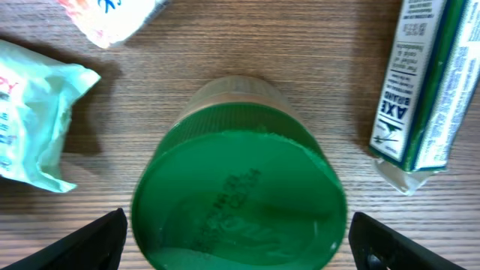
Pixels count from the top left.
- Measure the sideways offset of the blue-green packet near (430, 82) from the jaws. In millimeters, please.
= right by 87
- The blue-green packet near (430, 82): still ahead of the fingertips after they advance 90 millimeters in the direction they face? Reply YES or NO.
= NO.
- fingers -> the label near (421, 14): lateral, vertical, depth? In millimeters, please.
= right by 83, then up by 75, then forward by 51
- Estimate the straight-line distance from the gripper tips to the pale teal wipes packet near (43, 83). In millimeters, please. Number only.
= 110
